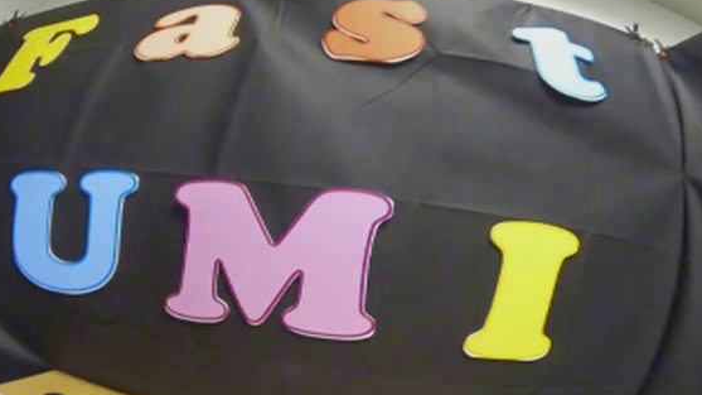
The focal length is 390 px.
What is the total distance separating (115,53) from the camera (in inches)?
27.77

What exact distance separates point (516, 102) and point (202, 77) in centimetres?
58.4

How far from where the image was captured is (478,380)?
580mm

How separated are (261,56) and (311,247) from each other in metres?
0.427

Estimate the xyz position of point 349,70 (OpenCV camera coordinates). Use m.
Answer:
(0.001, -0.269, 0.658)

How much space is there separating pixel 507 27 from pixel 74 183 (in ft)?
3.203

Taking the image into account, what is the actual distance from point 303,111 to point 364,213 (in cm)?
22.8

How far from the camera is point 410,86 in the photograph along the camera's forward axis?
647 mm

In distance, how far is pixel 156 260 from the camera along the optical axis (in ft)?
2.059

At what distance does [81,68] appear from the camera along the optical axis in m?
0.698

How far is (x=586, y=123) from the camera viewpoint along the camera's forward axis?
62.6 cm

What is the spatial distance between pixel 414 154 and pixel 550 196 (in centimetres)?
25.6

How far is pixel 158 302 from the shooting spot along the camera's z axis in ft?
2.037

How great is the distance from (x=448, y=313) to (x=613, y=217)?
0.398 metres

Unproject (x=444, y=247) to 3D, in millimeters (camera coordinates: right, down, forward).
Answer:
(152, 89, 607)

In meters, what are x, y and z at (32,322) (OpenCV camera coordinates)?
(-0.759, 0.271, 0.604)

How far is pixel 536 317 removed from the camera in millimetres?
585

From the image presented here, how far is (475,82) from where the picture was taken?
25.38 inches
